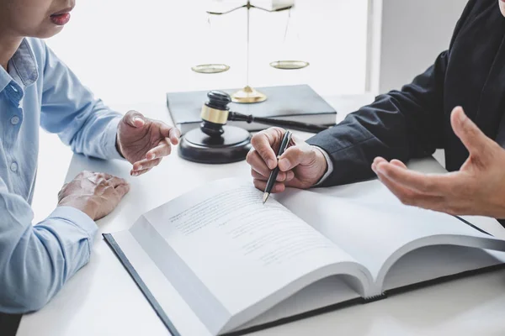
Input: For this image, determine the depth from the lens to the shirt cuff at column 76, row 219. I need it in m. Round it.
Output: 1.28
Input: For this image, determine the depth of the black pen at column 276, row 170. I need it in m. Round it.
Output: 1.32
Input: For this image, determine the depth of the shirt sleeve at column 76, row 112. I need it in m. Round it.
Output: 1.62
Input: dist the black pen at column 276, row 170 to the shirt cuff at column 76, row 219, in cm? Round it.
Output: 28
